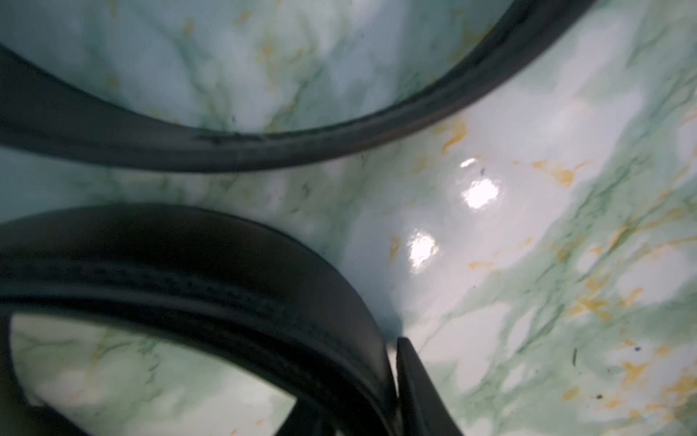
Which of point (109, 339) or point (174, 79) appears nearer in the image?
point (174, 79)

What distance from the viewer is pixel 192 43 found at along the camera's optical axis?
61mm

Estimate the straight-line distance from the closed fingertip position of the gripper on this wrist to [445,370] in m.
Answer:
0.040

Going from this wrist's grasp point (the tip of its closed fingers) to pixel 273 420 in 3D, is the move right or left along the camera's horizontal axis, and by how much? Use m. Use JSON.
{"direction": "left", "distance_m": 0.023}

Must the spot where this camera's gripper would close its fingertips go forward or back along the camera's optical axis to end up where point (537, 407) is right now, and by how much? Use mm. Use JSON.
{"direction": "forward", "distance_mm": 25}

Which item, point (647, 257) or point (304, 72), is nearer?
point (304, 72)

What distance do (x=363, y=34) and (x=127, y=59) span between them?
59 millimetres

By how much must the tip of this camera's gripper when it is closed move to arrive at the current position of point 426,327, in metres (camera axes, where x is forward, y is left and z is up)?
(0.002, -0.026, 0.009)

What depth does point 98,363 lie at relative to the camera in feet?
0.288

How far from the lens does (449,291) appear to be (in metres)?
0.092

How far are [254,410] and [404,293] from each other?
0.079 meters

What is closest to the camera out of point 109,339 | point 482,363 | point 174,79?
point 174,79

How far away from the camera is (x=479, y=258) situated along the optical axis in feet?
0.292

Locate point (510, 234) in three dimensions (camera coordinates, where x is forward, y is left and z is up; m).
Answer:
(0.087, -0.054, -0.007)

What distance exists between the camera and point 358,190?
77mm

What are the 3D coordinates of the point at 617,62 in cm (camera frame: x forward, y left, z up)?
(7.2, -7.6, 4.2)

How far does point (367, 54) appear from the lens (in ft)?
0.213

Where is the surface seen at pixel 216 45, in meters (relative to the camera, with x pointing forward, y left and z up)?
(0.061, 0.036, 0.040)

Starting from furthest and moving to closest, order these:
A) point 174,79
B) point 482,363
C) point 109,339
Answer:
point 482,363 > point 109,339 > point 174,79

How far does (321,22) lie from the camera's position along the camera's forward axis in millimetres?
62

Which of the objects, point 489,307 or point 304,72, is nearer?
point 304,72

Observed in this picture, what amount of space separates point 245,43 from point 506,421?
0.590 feet

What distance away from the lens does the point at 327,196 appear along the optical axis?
0.076m

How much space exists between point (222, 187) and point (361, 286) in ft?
0.178

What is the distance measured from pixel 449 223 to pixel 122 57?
0.329 ft

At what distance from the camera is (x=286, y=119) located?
68 millimetres
